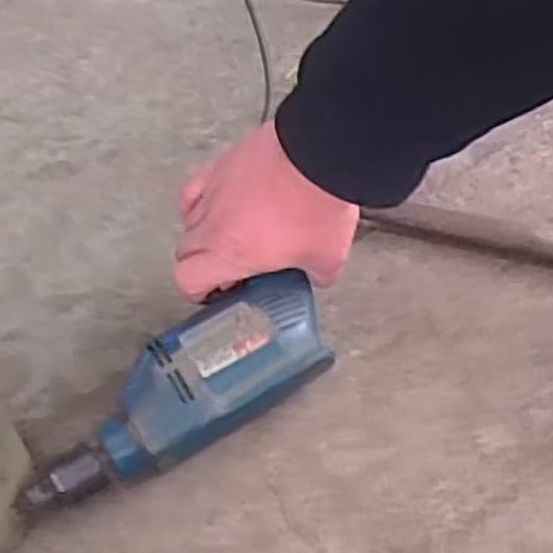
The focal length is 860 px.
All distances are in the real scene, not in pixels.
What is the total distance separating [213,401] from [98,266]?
0.698 feet

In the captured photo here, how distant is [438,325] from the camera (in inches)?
25.08

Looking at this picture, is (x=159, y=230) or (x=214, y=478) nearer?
(x=214, y=478)

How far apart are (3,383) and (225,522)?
0.20 meters

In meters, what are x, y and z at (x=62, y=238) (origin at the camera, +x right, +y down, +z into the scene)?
(-0.176, -0.032, 0.745)

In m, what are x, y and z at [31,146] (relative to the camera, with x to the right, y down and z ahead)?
(-0.224, -0.121, 0.831)

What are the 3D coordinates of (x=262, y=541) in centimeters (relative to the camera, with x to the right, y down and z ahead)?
(-0.7, 16.4, 54.4)

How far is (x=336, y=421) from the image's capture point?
0.60m

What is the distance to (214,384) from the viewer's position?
0.56 meters

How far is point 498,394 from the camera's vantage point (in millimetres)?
590

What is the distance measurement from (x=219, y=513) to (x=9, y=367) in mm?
202

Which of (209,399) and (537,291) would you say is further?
(537,291)

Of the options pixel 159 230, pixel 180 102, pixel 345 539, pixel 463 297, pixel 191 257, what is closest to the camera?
pixel 345 539

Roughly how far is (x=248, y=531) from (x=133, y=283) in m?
0.24

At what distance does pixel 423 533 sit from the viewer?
532 millimetres

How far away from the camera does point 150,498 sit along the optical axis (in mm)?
574

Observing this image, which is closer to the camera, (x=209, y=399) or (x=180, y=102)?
(x=209, y=399)

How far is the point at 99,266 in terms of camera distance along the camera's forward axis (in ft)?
2.37

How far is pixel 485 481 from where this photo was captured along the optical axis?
550 millimetres

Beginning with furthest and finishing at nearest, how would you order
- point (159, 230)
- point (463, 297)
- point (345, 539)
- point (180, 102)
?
point (180, 102), point (159, 230), point (463, 297), point (345, 539)

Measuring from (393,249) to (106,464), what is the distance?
0.28 meters

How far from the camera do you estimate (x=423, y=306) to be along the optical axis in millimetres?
652

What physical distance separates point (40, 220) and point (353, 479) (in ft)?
1.20
